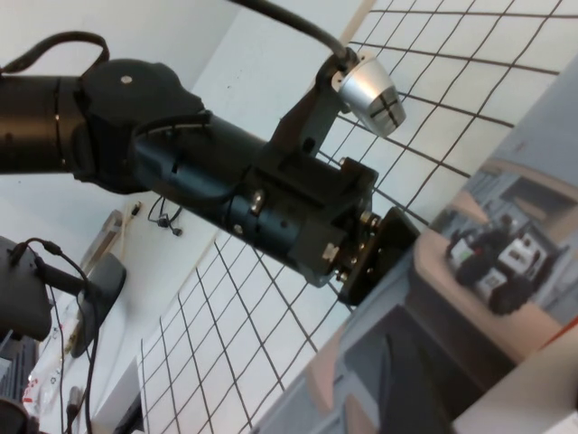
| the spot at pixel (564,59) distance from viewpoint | 345 millimetres |
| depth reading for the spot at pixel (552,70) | 348 millimetres |
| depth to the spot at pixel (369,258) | 275 millimetres |
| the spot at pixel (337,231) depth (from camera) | 263 millimetres |
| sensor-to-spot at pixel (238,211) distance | 290 millimetres |
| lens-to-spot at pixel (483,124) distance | 377 millimetres |
